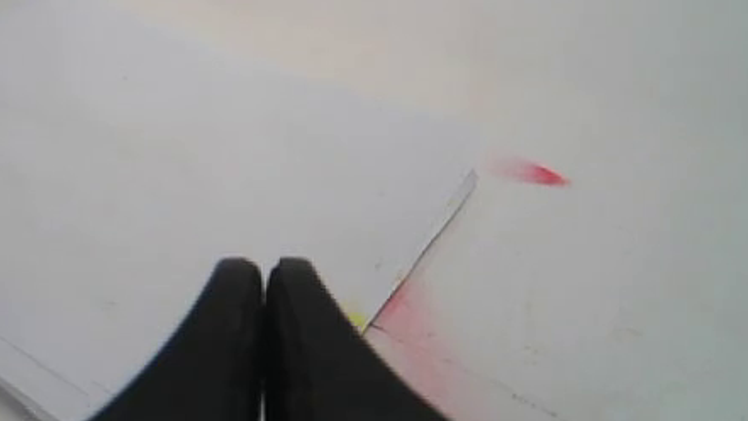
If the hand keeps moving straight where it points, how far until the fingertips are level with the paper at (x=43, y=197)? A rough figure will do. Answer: 27 cm
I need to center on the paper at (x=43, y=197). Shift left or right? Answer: left
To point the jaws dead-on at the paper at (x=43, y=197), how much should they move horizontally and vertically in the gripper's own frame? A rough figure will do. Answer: left: 10 cm, then down: 10 cm
